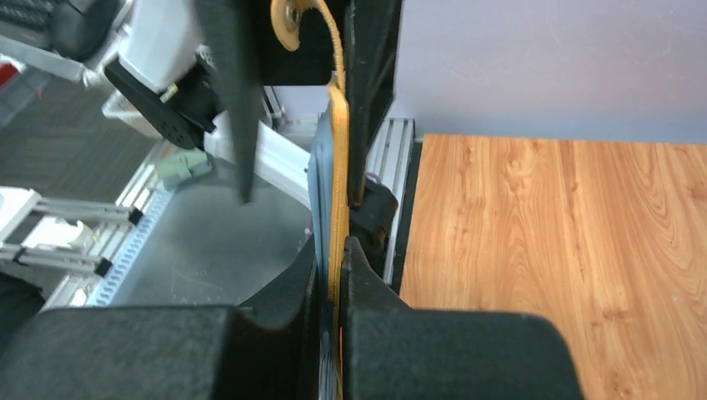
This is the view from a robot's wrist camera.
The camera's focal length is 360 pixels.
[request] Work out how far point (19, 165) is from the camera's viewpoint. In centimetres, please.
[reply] 227.4
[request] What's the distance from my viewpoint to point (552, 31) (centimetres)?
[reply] 53.9
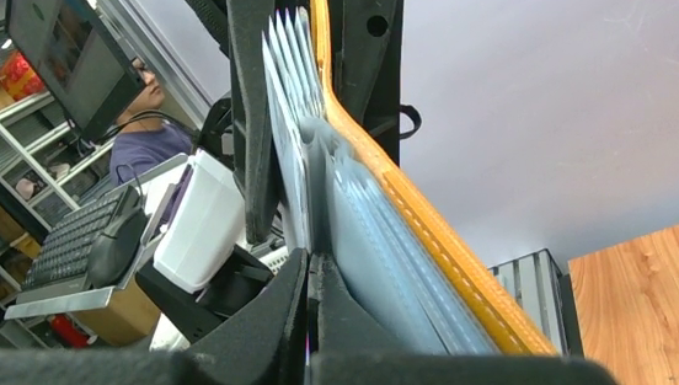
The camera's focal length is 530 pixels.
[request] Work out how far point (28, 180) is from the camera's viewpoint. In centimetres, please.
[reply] 407.1
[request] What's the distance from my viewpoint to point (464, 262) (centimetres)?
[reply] 10.2
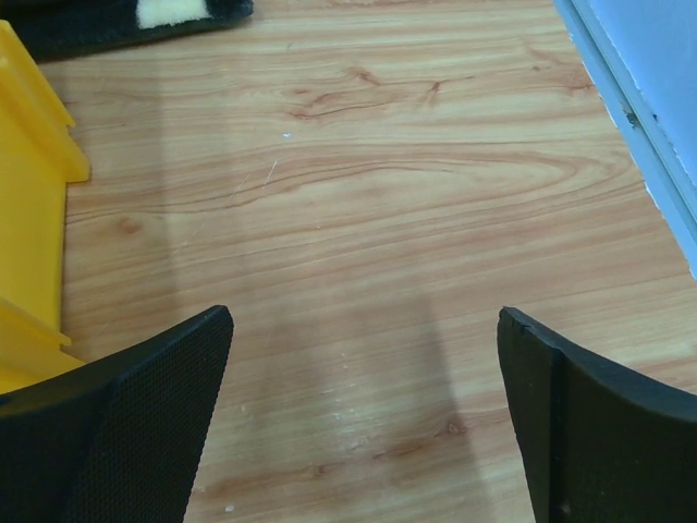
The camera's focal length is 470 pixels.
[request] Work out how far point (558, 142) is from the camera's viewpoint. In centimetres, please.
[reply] 24.7
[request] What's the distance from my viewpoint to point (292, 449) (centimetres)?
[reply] 17.6
